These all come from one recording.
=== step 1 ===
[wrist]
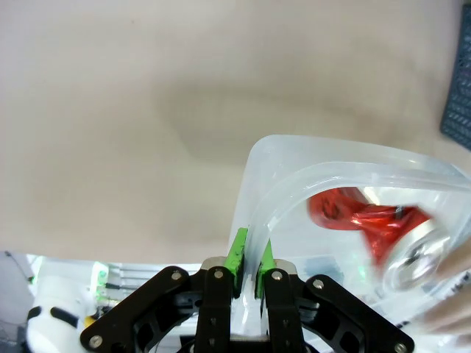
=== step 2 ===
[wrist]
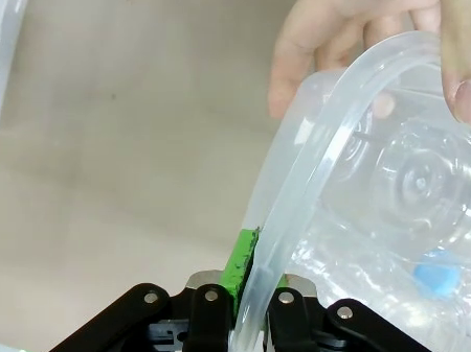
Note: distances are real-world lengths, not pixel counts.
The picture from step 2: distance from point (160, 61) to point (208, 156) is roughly 9.0 cm
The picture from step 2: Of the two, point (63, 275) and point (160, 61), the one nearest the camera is point (160, 61).
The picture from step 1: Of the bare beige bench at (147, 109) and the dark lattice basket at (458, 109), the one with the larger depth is the dark lattice basket.
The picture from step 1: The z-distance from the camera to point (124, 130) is 28.4 cm.
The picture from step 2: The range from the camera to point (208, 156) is 32.4 cm.
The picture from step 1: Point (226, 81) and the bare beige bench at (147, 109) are 9.4 cm apart.
